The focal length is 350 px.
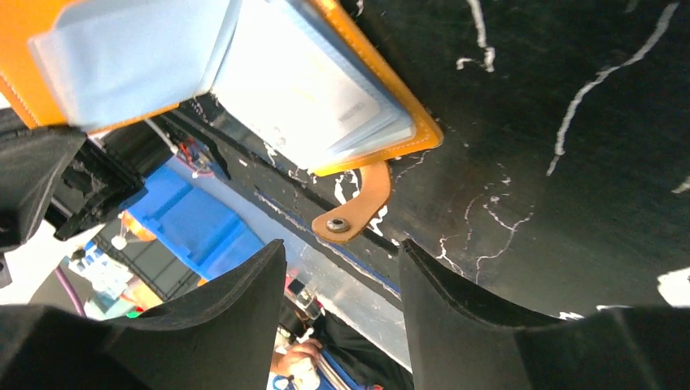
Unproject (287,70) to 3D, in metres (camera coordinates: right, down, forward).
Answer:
(-0.022, -0.048, 0.132)

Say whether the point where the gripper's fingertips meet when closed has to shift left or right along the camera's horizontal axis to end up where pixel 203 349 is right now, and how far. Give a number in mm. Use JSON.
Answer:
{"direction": "left", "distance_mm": 24}

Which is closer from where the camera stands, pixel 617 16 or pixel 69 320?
pixel 69 320

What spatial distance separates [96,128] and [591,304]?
0.23 metres

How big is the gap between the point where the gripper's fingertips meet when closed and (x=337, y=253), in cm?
20.6

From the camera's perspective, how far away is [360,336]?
3.180ft

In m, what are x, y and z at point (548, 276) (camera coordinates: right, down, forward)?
(0.088, 0.034, 0.151)

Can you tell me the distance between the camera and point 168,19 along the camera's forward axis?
11.6 centimetres

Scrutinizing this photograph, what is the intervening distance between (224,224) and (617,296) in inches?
21.67

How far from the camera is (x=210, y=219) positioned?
1.961ft

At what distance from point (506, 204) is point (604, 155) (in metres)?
0.04

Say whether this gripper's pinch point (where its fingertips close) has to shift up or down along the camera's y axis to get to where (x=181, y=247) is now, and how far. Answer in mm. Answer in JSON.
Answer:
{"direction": "down", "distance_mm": 60}

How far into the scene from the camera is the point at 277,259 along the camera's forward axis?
0.12 metres

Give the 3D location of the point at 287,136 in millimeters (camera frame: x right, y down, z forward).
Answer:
(-29, -31, 175)

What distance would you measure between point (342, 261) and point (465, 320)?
30.2 cm

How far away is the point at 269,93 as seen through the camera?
152mm

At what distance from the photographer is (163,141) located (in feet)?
1.30

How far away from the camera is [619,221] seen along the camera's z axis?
0.10 metres

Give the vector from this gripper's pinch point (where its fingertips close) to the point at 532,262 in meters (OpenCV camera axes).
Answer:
(0.082, 0.009, 0.002)

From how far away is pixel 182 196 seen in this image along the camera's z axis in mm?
650

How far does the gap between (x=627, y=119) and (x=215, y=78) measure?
158 millimetres

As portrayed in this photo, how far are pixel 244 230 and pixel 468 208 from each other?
521 millimetres

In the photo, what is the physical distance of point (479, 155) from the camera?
0.402 ft

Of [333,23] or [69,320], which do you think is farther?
[333,23]

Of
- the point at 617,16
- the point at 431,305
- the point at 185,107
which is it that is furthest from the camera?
the point at 185,107

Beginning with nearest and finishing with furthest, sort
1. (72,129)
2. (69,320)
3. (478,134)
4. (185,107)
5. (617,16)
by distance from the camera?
(69,320) < (617,16) < (478,134) < (72,129) < (185,107)
